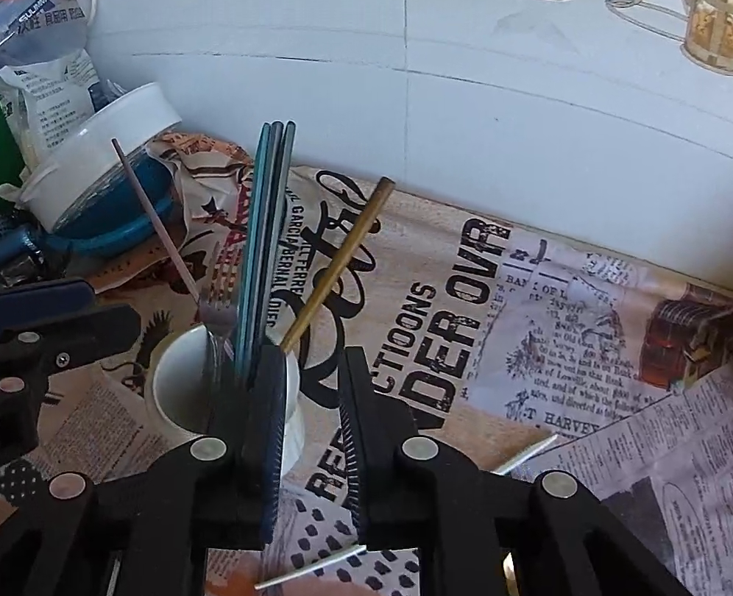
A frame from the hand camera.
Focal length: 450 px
Identify the one closer to the camera: pixel (149, 71) or the silver stick at (311, 566).
=> silver stick at (311, 566)
What distance is there between the cup at (186, 382) and the silver stick at (311, 566)? Measure in inches. Leave out the unit.
=> 5.8
Compute the norm of the vector from pixel (613, 438) to pixel (12, 335). Measure in inches. Leave out the unit.
=> 14.7
Compare the depth of the cup at (186, 382) and pixel (80, 166). Which is farther?
=> pixel (80, 166)
Which of pixel (613, 438) and pixel (12, 335) is the camera farther from?
=> pixel (613, 438)
What's the distance from my viewpoint to pixel (678, 121)? Measure in inches. Leave out the unit.
=> 10.6
Which is closer: pixel (222, 534), pixel (29, 246)?
=> pixel (222, 534)
